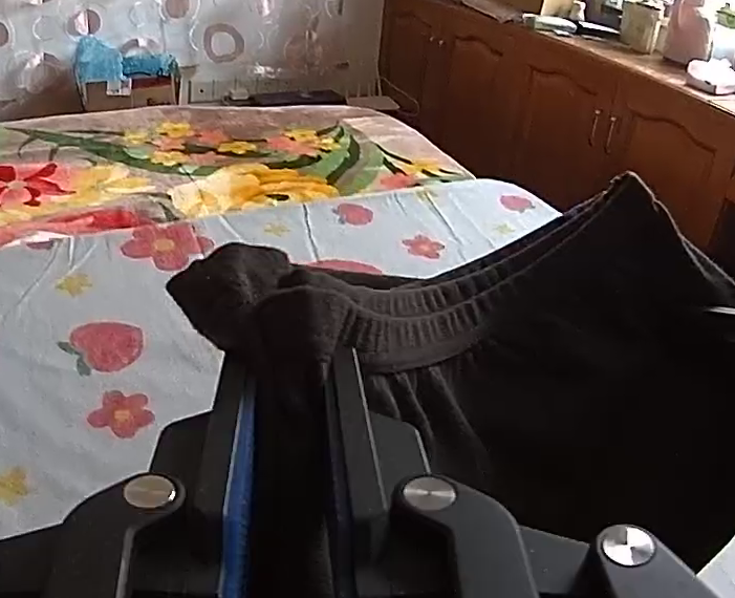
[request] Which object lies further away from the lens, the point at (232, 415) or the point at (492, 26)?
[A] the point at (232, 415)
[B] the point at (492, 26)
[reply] B
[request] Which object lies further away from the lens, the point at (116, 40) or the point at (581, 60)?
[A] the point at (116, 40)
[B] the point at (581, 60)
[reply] A
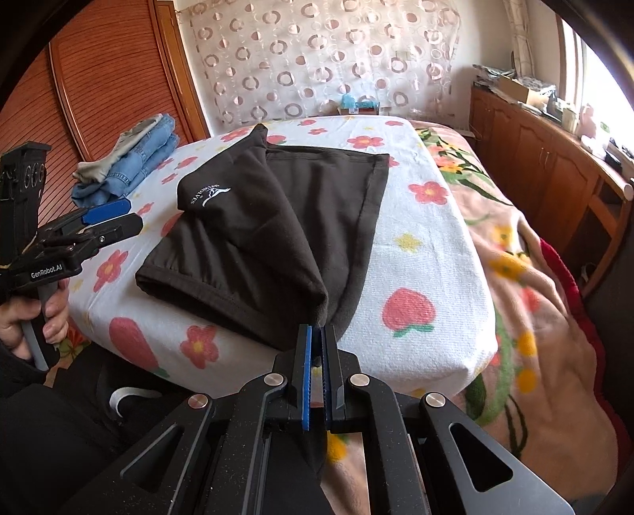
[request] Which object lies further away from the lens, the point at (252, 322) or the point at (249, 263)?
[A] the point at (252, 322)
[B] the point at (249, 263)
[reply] B
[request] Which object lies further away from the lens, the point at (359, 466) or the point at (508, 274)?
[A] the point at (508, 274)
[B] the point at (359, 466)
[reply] A
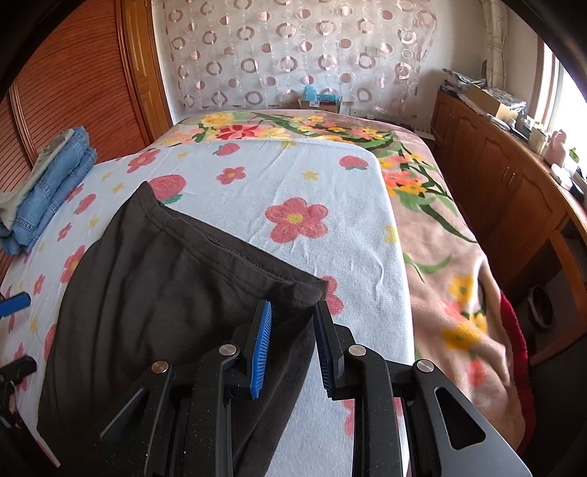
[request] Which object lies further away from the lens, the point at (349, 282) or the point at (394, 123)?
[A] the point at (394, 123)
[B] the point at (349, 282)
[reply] A
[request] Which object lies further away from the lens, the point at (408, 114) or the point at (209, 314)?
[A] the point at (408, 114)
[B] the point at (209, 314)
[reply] A
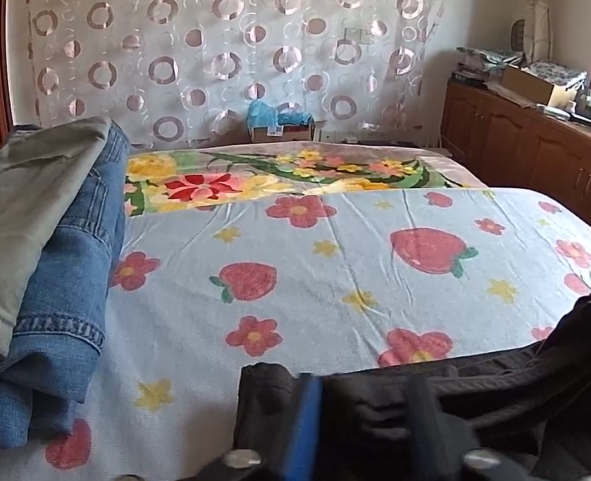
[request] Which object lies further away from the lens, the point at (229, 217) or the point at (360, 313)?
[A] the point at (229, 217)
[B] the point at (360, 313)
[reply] A
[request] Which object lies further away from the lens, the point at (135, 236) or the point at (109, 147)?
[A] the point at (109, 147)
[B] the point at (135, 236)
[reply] B
